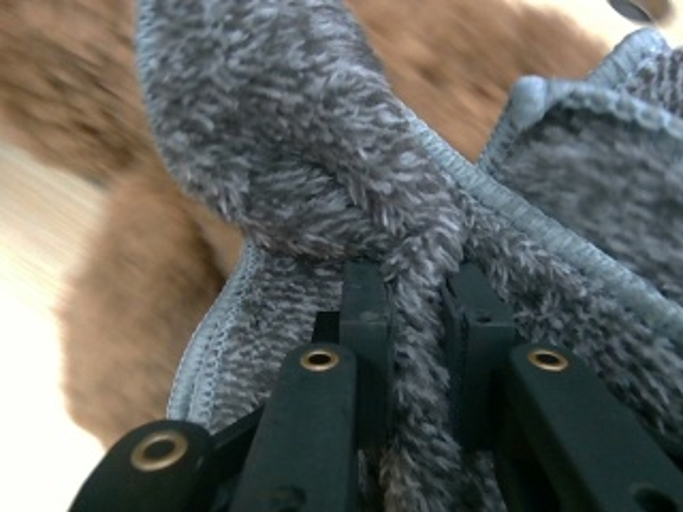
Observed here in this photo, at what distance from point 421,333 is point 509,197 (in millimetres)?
39

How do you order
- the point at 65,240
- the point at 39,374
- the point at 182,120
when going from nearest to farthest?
the point at 182,120
the point at 39,374
the point at 65,240

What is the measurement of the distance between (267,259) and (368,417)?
5.1cm

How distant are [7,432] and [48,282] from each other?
0.06 meters

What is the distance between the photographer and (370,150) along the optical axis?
9.5 cm

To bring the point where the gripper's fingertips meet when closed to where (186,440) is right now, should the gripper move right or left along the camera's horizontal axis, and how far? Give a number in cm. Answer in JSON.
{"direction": "left", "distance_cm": 3.5}

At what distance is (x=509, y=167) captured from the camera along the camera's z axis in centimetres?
11.2

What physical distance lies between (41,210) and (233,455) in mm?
189

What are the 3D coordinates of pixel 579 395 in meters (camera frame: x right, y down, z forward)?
(0.033, 0.019, 0.062)

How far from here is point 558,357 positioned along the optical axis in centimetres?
7.0

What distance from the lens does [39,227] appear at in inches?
8.10

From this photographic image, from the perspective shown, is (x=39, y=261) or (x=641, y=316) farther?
(x=39, y=261)

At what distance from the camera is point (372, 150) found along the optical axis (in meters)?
0.10

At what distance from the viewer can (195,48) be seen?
108mm

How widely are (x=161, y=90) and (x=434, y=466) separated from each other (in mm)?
101

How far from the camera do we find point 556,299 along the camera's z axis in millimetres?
93

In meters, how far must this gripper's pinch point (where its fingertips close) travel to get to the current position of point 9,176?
0.20

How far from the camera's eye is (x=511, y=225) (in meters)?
0.10

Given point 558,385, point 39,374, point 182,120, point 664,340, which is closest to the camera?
point 558,385

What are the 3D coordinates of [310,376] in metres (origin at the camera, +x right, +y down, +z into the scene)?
(-0.004, 0.018, 0.069)

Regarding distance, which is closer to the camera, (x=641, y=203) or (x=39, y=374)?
(x=641, y=203)

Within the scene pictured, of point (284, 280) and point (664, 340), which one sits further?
point (284, 280)

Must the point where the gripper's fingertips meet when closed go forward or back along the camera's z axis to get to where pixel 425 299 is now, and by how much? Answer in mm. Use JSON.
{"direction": "back", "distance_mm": 22}

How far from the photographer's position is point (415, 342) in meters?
0.09

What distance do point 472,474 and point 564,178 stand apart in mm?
67

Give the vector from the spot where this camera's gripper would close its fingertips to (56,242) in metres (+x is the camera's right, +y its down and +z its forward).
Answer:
(-0.136, -0.012, 0.092)

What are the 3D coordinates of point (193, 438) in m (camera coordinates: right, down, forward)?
(-0.019, 0.024, 0.061)
